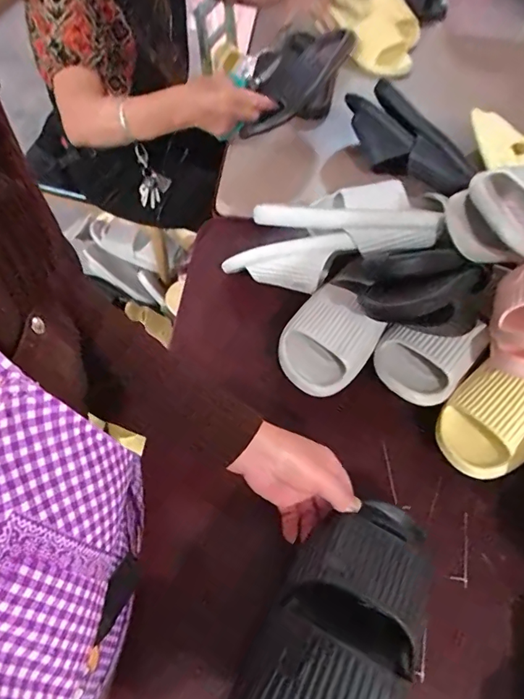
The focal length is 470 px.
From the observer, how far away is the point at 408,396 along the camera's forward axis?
53.0cm

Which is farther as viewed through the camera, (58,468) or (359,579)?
(359,579)

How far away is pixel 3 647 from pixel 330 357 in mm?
431

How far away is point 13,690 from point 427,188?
0.755 meters

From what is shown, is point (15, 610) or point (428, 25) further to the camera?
point (428, 25)

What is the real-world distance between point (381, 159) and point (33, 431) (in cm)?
71.4

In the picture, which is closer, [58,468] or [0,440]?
[0,440]

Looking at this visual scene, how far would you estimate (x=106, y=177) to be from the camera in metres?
1.108

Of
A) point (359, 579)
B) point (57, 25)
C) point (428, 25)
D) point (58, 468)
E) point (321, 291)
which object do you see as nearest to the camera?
point (58, 468)

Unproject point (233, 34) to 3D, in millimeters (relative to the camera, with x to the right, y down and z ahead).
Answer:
(-107, -1166, 1740)

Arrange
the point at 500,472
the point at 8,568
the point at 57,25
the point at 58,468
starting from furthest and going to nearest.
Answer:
1. the point at 57,25
2. the point at 500,472
3. the point at 58,468
4. the point at 8,568

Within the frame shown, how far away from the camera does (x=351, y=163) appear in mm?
828

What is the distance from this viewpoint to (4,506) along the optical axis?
19.6cm

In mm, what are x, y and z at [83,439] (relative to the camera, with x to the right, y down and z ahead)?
(-90, 45, 237)

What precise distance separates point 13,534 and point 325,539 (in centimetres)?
31.2

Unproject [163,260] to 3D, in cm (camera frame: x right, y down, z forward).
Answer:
(-30.0, -27.2, 142.5)

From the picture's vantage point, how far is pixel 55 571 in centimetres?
21.4

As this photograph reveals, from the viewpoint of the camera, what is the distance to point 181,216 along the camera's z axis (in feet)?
3.642

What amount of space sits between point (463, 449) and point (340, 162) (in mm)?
570

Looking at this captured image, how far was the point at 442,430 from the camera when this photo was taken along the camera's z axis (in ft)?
1.722

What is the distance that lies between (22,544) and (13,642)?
0.134 ft

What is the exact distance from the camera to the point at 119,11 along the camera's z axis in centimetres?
84.3

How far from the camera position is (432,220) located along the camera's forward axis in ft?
1.753
